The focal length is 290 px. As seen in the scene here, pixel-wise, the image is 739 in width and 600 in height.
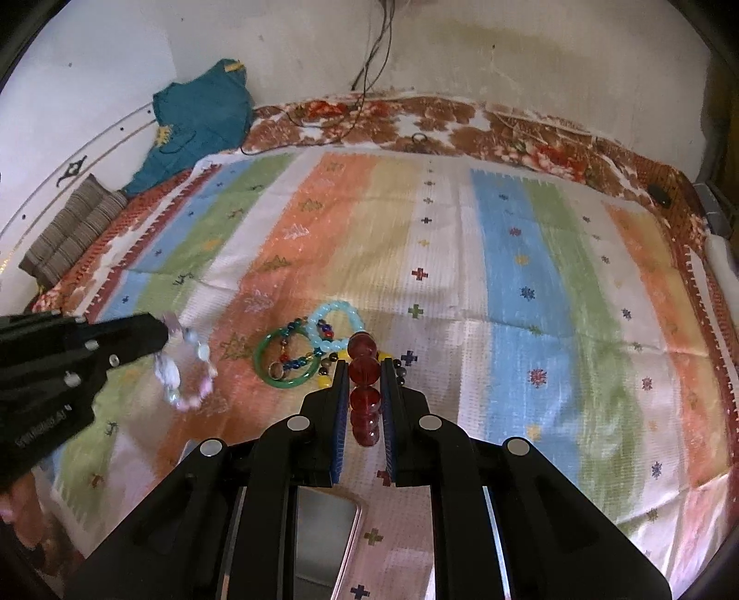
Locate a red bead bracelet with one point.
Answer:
(364, 393)

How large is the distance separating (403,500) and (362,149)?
2.117 ft

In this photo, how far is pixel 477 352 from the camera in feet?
0.892

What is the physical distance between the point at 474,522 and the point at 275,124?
937mm

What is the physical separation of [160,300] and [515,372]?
47.0 centimetres

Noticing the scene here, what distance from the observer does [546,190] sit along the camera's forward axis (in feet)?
1.566

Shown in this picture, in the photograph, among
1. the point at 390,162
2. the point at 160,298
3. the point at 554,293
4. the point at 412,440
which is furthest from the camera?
the point at 390,162

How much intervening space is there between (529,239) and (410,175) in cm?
25.1

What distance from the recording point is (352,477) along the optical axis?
8.32 inches

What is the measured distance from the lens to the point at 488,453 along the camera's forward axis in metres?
0.069

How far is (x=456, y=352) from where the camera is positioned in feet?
0.900

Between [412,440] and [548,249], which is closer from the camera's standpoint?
[412,440]

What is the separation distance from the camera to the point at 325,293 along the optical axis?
33.3 cm

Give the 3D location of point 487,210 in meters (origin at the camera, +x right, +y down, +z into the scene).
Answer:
(0.196, -0.153, 0.426)

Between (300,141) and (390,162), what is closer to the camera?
(390,162)

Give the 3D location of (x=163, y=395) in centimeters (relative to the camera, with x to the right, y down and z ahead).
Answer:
(-23.5, 10.7, 24.9)

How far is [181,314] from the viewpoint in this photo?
0.321 metres

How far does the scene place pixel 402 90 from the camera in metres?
0.698

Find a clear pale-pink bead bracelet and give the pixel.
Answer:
(185,369)

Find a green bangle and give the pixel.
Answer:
(287, 358)
